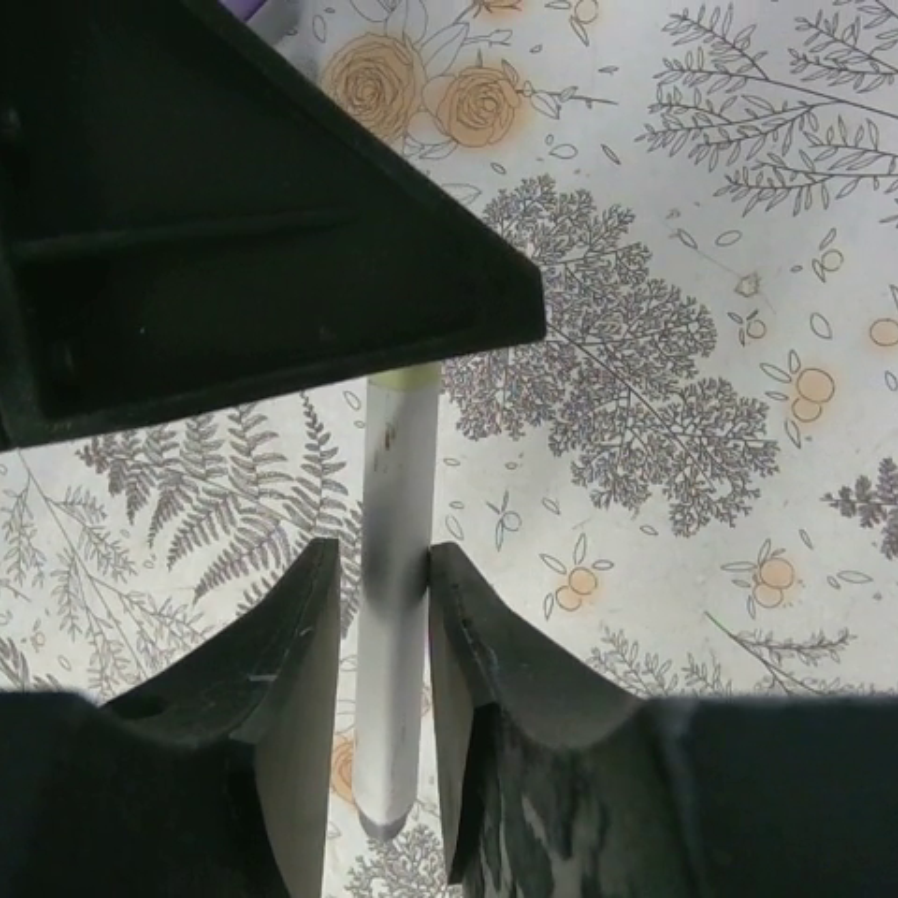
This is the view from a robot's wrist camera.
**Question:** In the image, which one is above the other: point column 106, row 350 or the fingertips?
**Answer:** point column 106, row 350

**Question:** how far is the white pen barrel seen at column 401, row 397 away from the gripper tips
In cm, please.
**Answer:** about 3.0 centimetres

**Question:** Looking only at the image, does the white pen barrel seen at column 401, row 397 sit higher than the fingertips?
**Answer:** yes

